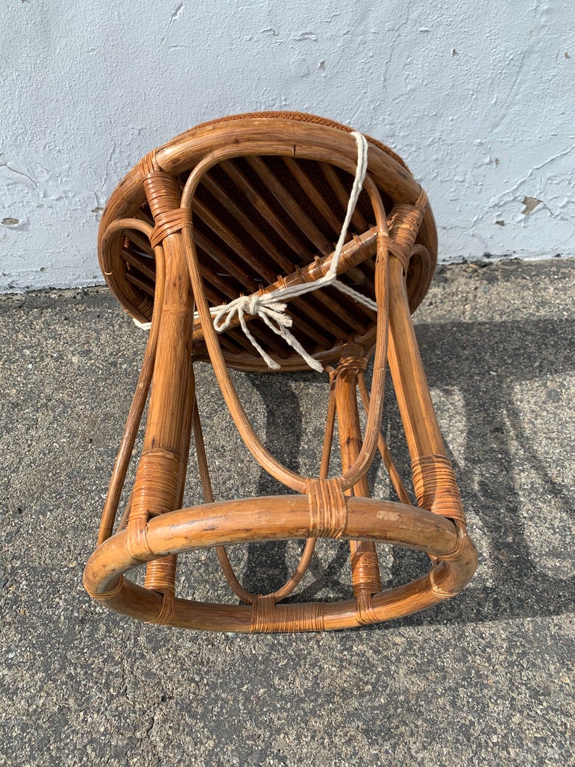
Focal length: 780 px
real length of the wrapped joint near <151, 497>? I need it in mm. 100 mm.
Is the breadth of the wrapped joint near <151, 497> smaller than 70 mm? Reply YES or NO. YES.
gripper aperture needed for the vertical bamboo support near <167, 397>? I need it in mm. 39 mm.
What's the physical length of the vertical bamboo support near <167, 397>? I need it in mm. 399 mm.
